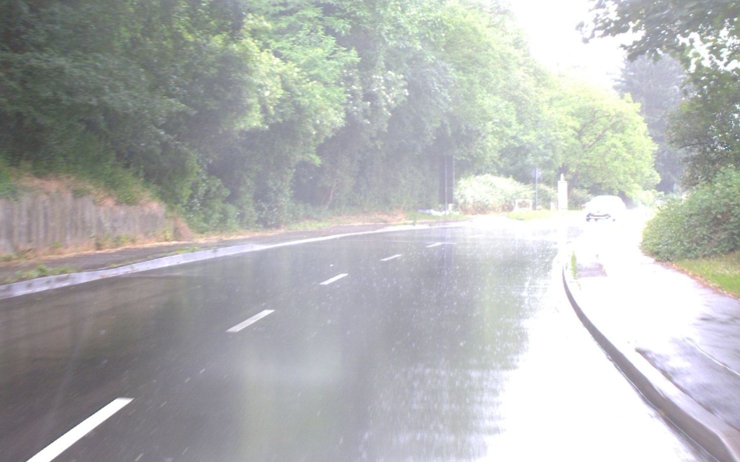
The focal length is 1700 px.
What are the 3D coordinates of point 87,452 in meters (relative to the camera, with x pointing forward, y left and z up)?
(9.85, 1.64, -1.28)

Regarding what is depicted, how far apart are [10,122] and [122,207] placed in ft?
11.8

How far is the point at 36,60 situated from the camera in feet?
99.8

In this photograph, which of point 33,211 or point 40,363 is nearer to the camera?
point 33,211

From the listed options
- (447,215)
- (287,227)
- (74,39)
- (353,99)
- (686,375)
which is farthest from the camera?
(447,215)

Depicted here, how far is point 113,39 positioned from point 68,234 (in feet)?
15.1

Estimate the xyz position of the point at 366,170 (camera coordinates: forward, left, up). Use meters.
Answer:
(65.83, 0.14, 2.35)

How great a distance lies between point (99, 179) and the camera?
34.6 meters

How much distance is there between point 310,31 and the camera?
190ft

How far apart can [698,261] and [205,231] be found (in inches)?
657

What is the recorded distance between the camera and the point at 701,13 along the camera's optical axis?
1592 centimetres

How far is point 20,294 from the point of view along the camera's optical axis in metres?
22.7

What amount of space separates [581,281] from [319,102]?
2636 cm

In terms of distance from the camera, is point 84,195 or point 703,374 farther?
point 84,195

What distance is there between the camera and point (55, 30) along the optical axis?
103 feet

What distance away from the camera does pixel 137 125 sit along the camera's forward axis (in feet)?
126

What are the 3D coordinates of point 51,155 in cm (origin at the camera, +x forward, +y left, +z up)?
(3302, 619, 145)

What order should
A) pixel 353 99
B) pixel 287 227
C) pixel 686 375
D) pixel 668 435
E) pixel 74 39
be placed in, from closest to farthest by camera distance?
pixel 668 435 < pixel 686 375 < pixel 74 39 < pixel 287 227 < pixel 353 99

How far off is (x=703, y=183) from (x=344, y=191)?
2869 centimetres

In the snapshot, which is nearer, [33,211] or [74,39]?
[33,211]

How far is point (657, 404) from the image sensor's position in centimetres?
1251

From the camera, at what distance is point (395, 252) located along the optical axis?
7055 centimetres

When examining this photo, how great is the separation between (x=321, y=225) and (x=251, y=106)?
1451 centimetres
